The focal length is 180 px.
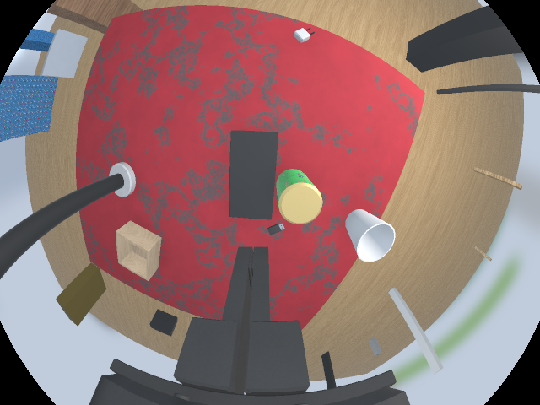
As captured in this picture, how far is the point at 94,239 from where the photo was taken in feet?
1.454

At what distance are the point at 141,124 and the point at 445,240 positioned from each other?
2.736 m

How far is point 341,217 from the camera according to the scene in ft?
1.324

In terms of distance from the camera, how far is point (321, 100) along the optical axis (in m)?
0.317

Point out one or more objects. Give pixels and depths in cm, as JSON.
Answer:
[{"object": "bin", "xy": [136, 255], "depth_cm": 44.3}, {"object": "cup", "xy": [373, 238], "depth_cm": 37.1}, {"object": "can", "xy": [298, 197], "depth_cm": 25.9}, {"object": "plug", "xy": [275, 229], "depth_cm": 40.5}, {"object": "box", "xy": [252, 174], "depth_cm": 34.8}]

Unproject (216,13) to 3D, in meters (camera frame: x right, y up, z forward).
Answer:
(-0.119, 0.420, 0.237)

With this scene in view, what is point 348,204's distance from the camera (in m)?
0.393

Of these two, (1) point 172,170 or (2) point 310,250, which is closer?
(1) point 172,170

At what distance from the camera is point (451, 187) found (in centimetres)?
123.6

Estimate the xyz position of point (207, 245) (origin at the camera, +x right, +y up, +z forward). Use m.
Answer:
(-0.157, -0.109, 0.432)

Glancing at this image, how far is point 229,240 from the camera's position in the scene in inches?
16.73

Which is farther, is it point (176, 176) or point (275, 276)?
point (275, 276)

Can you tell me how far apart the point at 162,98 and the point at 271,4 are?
1.316 metres

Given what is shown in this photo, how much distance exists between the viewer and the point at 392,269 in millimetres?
1558

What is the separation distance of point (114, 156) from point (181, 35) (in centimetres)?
34.2

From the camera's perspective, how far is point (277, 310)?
0.520m

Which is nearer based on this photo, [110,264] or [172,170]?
[172,170]

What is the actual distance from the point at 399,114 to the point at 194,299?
0.784 meters
